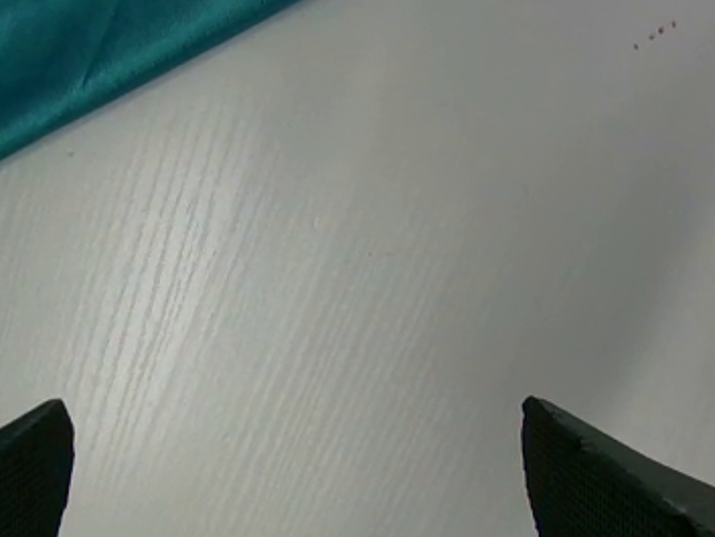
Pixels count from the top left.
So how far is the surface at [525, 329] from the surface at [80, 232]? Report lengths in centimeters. 16.1
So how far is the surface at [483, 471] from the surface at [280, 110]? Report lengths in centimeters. 13.9
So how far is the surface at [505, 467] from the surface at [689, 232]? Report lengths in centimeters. 9.4
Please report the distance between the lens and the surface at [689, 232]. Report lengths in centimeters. 25.0
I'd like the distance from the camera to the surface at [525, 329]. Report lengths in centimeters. 26.0
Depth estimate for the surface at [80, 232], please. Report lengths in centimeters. 28.4
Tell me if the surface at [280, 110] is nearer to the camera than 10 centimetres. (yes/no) no
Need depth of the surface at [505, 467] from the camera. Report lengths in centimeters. 26.4
